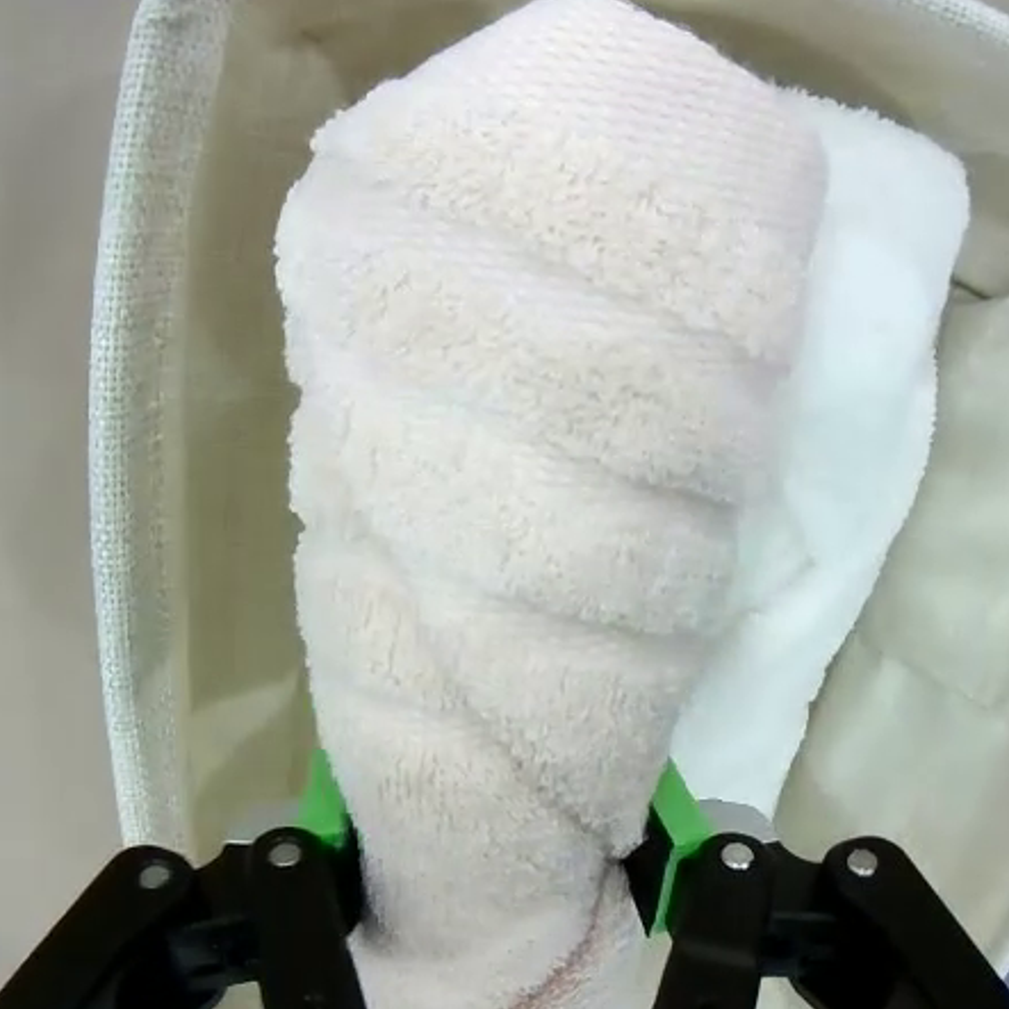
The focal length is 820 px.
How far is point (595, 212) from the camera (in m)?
0.086
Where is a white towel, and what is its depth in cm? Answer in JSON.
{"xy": [545, 240], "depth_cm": 8.8}
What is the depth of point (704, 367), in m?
0.092
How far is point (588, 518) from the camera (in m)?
0.095
